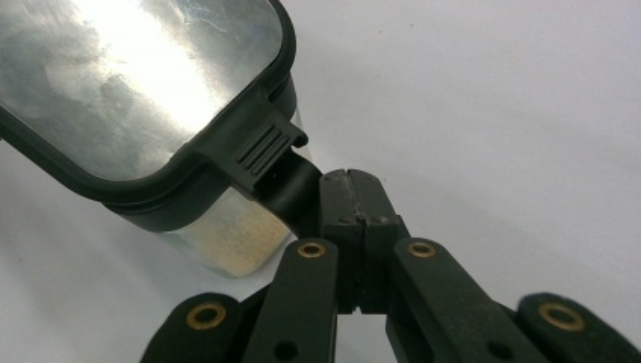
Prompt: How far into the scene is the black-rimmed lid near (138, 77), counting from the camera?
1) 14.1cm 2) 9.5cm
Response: 2

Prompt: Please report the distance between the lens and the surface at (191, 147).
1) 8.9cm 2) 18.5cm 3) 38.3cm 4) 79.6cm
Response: 1

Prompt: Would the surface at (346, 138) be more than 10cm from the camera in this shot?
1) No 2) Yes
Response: 2

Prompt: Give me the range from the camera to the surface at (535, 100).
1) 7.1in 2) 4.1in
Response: 1

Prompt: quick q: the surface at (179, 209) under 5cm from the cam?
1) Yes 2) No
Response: 2

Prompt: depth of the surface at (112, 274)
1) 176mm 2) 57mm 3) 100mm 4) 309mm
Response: 1

